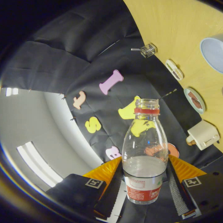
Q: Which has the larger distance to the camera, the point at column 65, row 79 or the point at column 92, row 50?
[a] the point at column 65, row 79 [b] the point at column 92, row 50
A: a
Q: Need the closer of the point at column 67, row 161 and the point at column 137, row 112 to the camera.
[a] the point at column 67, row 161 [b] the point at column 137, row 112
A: b
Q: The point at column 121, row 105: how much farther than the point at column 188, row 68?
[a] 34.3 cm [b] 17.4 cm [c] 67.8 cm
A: c
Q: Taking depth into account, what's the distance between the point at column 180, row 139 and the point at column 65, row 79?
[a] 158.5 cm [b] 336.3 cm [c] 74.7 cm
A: a
